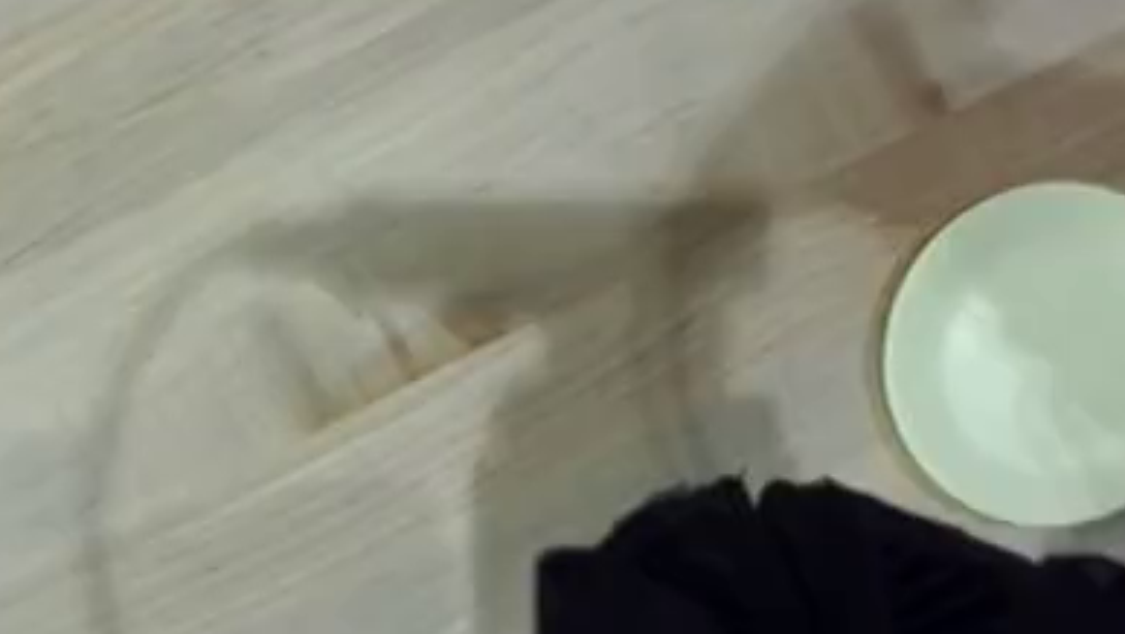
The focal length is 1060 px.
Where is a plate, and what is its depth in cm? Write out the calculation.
Position in the image: (1053, 332)
Edges: (1052, 184), (1052, 524)
Span in pixels = 524 - 184 = 340 px
Actual span ≈ 11.5 cm
Depth = focal length · actual span / span in pixels = 1060 · 11.5 / 340 = 35.9 cm
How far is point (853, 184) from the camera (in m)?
0.356
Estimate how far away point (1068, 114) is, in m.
0.357
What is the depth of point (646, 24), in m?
0.350
